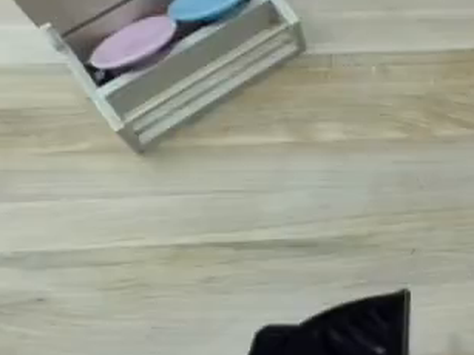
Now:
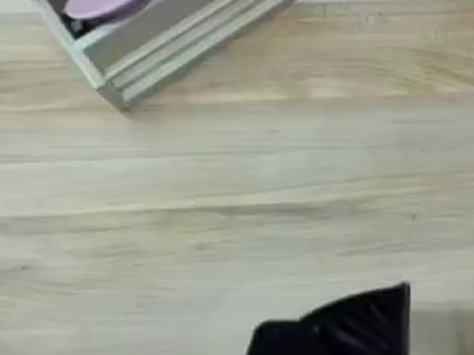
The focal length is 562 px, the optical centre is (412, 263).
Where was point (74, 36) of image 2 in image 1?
[97, 84]
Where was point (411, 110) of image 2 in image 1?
[411, 151]
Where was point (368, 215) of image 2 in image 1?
[370, 250]
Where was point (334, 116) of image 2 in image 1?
[338, 157]
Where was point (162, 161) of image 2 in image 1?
[175, 199]
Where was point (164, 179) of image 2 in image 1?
[176, 216]
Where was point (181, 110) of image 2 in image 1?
[194, 152]
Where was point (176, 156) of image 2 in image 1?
[189, 195]
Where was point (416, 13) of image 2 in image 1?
[416, 63]
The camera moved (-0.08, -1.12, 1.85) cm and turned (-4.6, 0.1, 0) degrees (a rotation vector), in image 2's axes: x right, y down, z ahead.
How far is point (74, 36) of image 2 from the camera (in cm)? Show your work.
In image 1: (97, 84)
Lens distortion: small
Corrected for the turn = (97, 84) rotated by (4.6, -0.1, 0) degrees = (86, 33)
Parallax in x = 86 - 74 = 12 px
Pixels from centre = 86 - 412 = -326 px
Depth = (focal length × move right - pixels from centre × move ahead) / parallax = (562 × (-0.08) - (-326) × 1.85) / 12 = (-44.96 - (-603.1)) / 12 = 558.14 / 12 = 46.5 cm
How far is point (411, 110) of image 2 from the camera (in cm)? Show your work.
In image 1: (411, 151)
Lens distortion: small
Corrected for the turn = (411, 151) rotated by (4.6, -0.1, 0) degrees = (410, 103)
Parallax in y = 103 - 110 = -7 px, too small to triangulate
Depth by eye ≈ 49.0 cm
